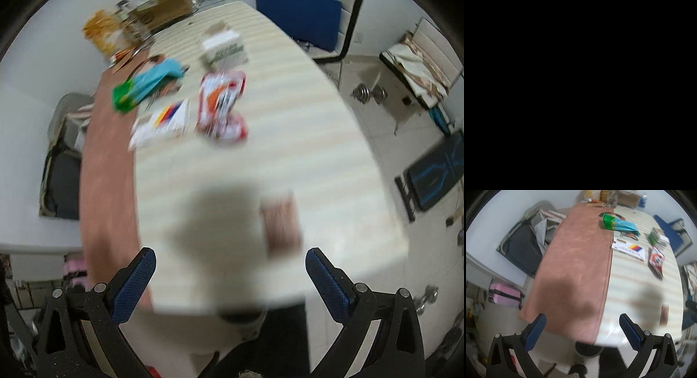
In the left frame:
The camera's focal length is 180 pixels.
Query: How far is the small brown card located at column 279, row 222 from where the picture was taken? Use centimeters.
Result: 26.0
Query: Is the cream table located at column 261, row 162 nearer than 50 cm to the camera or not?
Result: Yep
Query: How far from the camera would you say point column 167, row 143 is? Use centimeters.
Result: 34.9
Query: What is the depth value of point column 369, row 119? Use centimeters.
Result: 87.7
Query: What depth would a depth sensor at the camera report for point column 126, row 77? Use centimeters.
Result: 48.4
